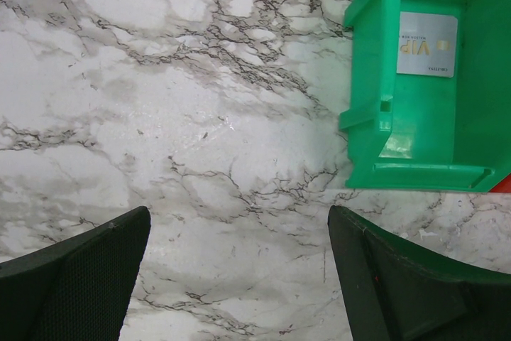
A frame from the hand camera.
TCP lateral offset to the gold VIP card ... Right by 162 millimetres
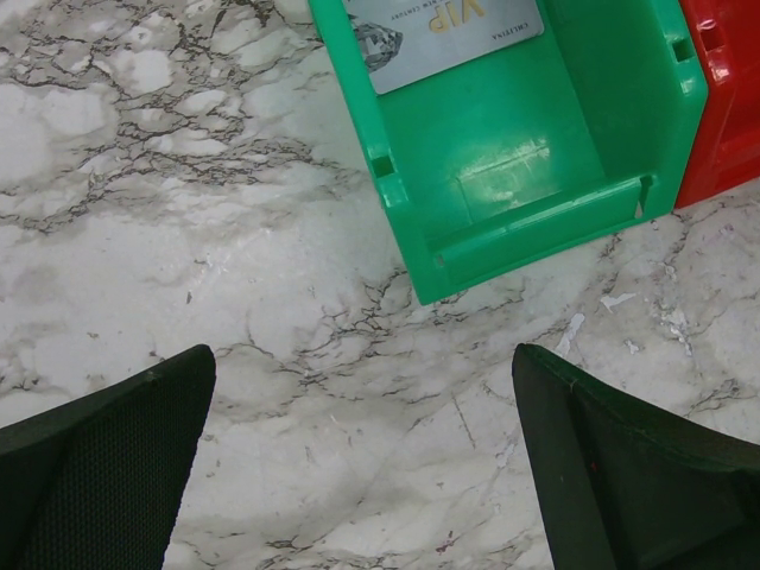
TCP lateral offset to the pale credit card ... Right by 25 millimetres
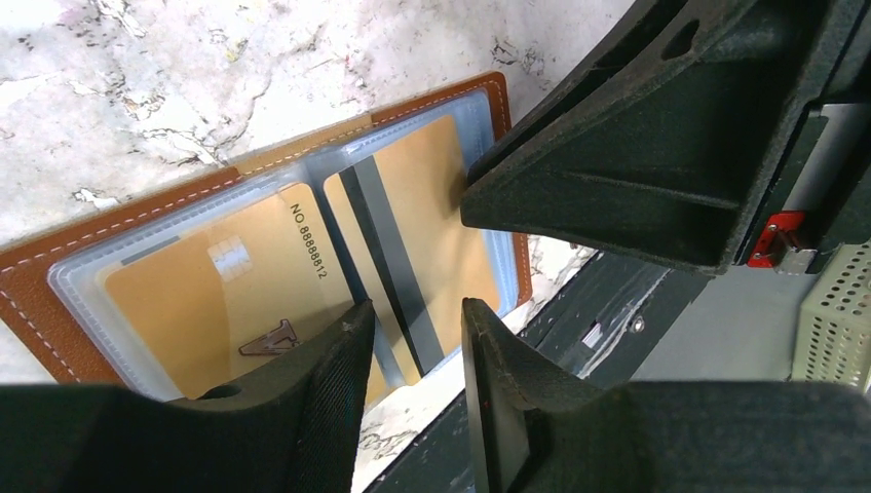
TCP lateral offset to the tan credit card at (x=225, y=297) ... Left by 50 millimetres
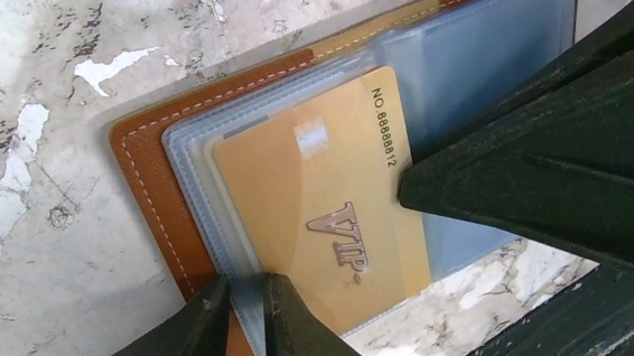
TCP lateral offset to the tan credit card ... Right by 20 millimetres
